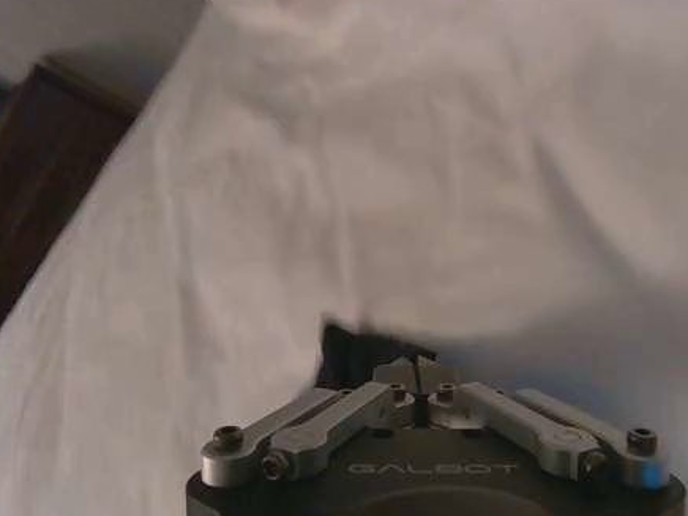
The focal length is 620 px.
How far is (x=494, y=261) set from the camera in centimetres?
30.1

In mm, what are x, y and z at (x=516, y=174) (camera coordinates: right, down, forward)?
(89, -43, 315)

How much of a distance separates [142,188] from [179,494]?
0.609m

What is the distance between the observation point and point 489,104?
1.206ft

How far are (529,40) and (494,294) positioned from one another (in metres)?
0.163

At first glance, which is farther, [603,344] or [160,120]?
[160,120]

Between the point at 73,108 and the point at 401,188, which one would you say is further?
the point at 73,108

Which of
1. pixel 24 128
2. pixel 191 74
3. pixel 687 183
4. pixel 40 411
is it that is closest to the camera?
pixel 687 183

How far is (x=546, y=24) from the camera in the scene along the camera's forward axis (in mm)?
343

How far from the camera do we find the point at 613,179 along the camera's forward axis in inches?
10.13

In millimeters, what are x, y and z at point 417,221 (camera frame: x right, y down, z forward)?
(44, -22, 371)

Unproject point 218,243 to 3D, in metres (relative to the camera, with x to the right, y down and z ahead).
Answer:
(-0.116, -0.013, 0.580)

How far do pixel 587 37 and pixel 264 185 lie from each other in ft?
1.054

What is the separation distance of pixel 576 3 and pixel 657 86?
84 millimetres

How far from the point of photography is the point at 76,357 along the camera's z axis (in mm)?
838

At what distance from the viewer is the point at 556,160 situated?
292 mm

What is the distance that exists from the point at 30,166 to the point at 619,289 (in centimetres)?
291.1

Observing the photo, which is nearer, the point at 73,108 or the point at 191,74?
the point at 191,74

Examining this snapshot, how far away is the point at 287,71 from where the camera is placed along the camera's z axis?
69.4 cm

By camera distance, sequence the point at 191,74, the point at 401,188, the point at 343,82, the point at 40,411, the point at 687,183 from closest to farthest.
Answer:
1. the point at 687,183
2. the point at 401,188
3. the point at 343,82
4. the point at 40,411
5. the point at 191,74

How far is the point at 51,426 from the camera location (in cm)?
79.0

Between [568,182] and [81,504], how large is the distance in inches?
21.13

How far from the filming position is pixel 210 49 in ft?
3.671
